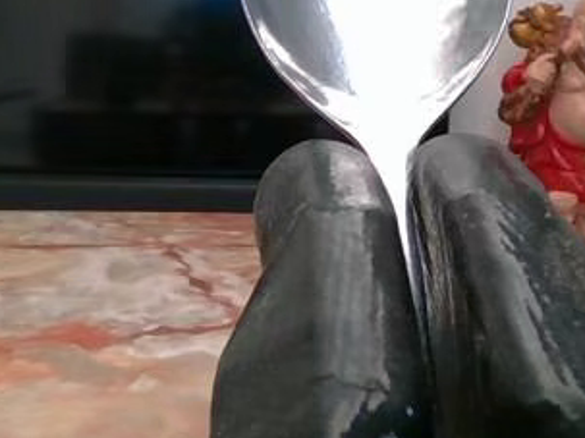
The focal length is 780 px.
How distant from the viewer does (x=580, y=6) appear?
140.4cm

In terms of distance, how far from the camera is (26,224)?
2.912 feet

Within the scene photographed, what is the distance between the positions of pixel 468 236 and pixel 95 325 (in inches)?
21.71

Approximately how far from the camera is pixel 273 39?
0.357 feet

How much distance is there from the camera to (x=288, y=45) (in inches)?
4.27

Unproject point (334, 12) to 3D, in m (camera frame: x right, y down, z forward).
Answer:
(0.006, -0.029, 0.108)

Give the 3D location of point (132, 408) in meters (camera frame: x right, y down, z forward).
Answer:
(-0.095, 0.112, 0.466)

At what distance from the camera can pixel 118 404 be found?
472 mm

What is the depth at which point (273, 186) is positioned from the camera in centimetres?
9.0

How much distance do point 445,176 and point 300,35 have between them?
36 millimetres

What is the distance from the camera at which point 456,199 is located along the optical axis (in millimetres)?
77

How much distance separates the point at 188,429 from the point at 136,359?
102mm

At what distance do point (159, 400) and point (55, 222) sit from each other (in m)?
0.47

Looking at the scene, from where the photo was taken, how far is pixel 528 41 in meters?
1.43

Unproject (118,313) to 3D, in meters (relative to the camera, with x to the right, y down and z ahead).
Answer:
(-0.135, 0.074, 0.614)

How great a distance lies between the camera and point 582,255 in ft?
0.23
